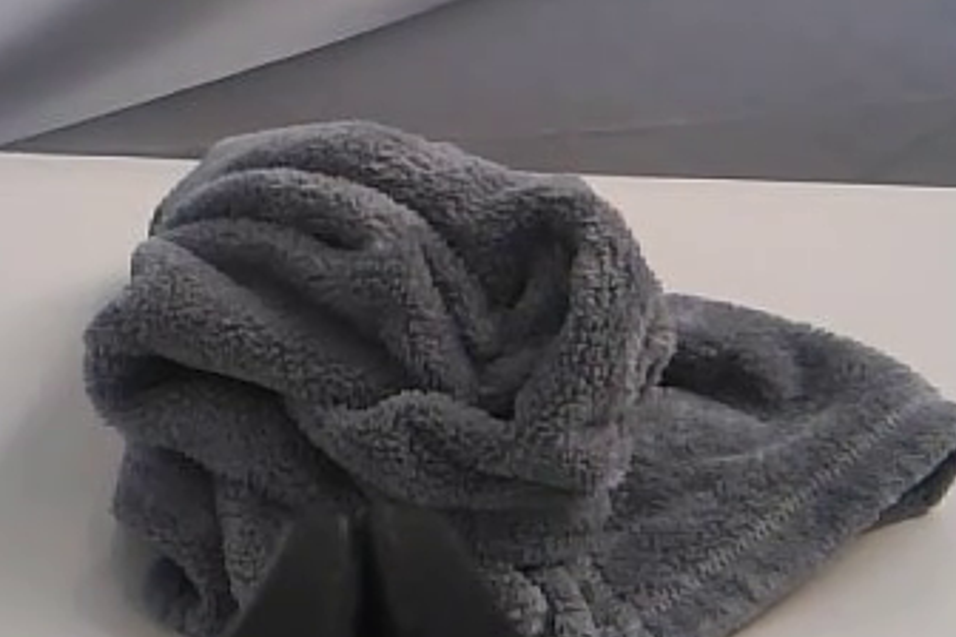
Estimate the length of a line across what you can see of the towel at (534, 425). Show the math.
Physical size ≈ 27.7 cm
Endpoints: (87, 346), (939, 497)
Size in the image = sqrt((939 - 87)^2 + (497 - 346)^2) = 865 px
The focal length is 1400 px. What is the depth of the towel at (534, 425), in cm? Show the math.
Depth = focal length * physical size / size in the image = 1400 * 27.7 / 865 = 44.8 cm
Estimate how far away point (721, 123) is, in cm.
111.7
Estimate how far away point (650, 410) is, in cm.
47.5
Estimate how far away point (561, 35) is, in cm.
108.6
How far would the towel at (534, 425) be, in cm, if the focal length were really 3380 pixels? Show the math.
Depth = focal length * physical size / size in the image = 3380 * 27.7 / 865 = 108.2 cm
